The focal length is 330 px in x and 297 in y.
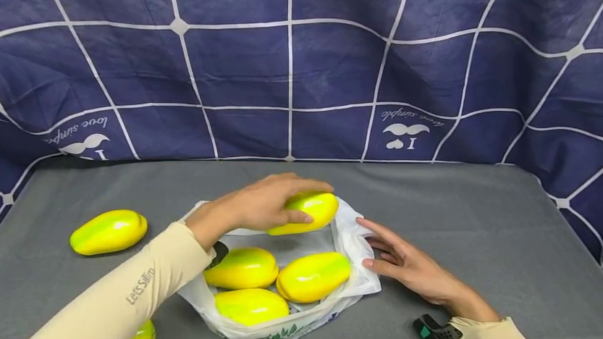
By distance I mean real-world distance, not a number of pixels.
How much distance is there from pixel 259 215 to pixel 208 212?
0.054 meters

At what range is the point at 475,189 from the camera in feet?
2.241

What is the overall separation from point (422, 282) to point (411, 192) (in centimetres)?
25.6

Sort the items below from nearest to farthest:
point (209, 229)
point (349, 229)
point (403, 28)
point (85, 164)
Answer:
1. point (209, 229)
2. point (403, 28)
3. point (349, 229)
4. point (85, 164)

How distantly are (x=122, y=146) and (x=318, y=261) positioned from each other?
434 millimetres

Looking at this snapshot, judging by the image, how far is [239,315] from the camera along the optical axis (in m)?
0.419

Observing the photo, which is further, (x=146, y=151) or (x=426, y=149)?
(x=426, y=149)

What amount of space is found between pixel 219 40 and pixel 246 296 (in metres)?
0.391

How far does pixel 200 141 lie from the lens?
0.653 m

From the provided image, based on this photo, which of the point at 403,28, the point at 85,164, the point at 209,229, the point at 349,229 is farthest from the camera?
the point at 85,164

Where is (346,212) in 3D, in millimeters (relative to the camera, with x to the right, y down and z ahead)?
(73, 79, 546)

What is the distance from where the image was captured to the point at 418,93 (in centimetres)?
57.5

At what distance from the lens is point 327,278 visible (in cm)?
47.7

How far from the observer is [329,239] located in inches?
22.32

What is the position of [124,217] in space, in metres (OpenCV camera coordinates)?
(-0.275, 0.083, 0.498)

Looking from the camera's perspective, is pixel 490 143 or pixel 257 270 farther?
pixel 490 143

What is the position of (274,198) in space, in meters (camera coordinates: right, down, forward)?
(-0.030, 0.036, 0.370)

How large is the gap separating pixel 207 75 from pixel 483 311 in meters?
0.522

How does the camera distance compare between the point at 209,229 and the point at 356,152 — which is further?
the point at 356,152

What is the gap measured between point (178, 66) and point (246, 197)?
0.284 metres

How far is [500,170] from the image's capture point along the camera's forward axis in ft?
2.389

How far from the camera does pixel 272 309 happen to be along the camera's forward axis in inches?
16.77

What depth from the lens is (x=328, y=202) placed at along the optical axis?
1.532 ft
